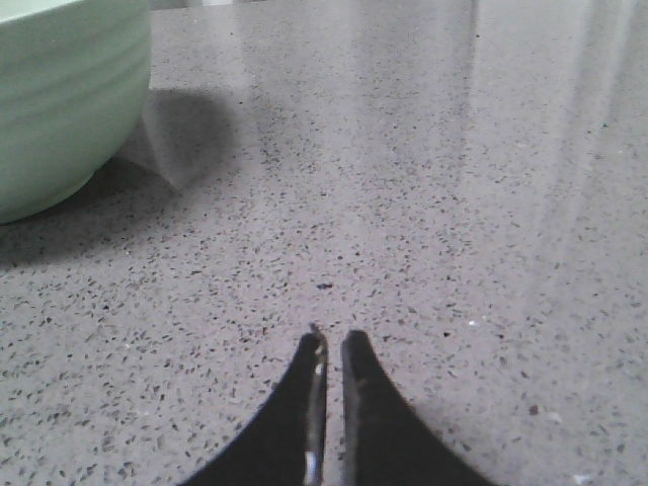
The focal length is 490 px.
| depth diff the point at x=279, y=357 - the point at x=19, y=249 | -6.0 centimeters |
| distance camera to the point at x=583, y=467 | 13.1 centimeters |
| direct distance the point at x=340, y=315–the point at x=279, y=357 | 2.7 centimeters |
